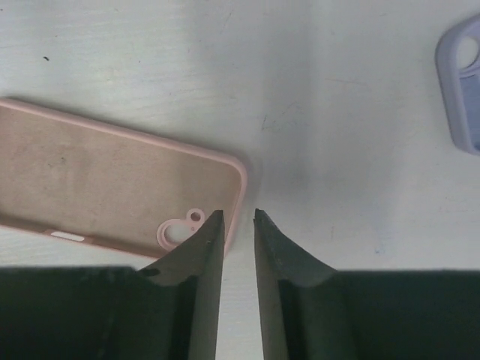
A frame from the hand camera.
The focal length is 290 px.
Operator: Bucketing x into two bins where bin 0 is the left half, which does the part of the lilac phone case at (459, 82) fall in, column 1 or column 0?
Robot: column 1
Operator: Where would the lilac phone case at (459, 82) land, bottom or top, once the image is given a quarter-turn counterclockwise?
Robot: top
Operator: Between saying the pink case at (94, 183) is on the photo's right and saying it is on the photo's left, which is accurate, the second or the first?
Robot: the second
